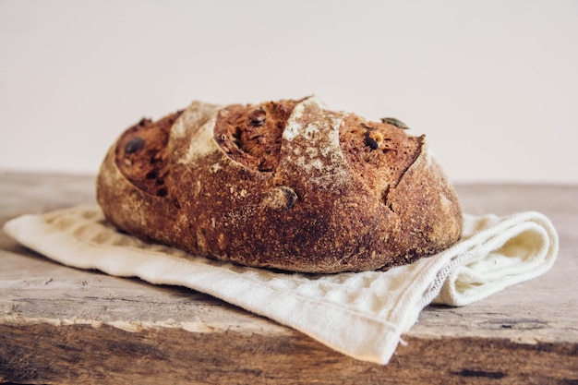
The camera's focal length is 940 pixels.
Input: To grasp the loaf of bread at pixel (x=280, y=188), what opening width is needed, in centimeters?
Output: About 10.9cm.
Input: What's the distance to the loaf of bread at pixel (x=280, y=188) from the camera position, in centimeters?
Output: About 59.8cm.
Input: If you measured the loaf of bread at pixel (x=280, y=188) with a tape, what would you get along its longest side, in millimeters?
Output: About 235mm.
